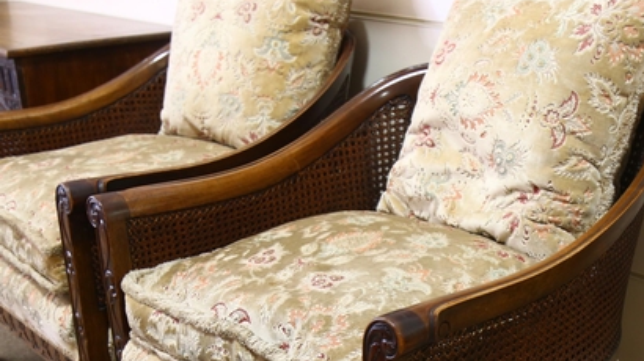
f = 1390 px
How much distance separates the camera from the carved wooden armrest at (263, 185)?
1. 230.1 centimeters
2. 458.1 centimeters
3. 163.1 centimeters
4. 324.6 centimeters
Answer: 1
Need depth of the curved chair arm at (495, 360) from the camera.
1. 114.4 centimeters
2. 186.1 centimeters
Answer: 2
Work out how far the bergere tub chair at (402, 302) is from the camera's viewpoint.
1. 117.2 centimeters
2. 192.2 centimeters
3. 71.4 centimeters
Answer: 2
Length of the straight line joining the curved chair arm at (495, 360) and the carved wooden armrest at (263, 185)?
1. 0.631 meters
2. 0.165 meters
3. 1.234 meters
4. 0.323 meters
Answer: 1
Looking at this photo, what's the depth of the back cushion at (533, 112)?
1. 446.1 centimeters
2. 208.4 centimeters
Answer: 2
